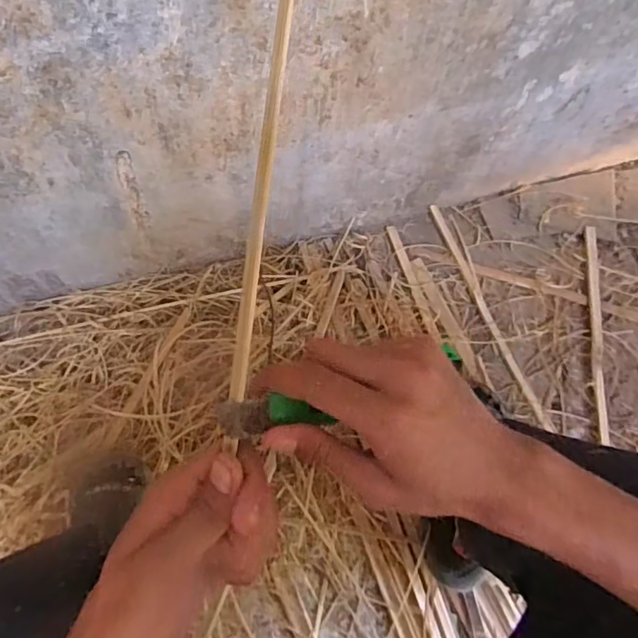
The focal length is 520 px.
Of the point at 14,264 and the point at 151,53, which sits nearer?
the point at 151,53

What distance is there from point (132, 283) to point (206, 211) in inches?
8.82

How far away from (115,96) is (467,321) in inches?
29.44

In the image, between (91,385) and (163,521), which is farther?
(91,385)

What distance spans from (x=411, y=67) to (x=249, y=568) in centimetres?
65.8

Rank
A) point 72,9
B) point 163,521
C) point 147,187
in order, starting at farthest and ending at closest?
point 147,187 > point 72,9 > point 163,521

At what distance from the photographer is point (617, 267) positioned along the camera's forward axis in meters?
1.10

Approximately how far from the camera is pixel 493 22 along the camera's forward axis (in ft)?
2.28

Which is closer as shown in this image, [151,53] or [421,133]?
[151,53]

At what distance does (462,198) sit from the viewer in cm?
113.6

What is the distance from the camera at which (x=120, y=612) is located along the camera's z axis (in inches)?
10.74

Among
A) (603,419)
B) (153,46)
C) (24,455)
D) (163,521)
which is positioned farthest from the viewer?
(603,419)

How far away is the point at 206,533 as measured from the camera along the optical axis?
28.7cm

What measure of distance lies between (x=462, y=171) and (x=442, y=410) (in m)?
0.83

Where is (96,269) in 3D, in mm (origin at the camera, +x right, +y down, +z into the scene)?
(-421, -95, 928)

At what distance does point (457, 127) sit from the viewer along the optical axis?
87.3cm

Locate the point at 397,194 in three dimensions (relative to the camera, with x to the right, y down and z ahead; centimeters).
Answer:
(14.8, -25.3, 103.2)

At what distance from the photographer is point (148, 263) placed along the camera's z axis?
0.98 m

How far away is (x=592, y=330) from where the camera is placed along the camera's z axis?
103.6 cm

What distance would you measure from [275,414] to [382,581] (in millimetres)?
686

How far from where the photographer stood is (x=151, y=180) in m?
0.76

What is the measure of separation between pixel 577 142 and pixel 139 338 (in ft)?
3.03

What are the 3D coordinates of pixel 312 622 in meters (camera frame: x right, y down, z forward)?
(-0.023, 0.429, 0.874)
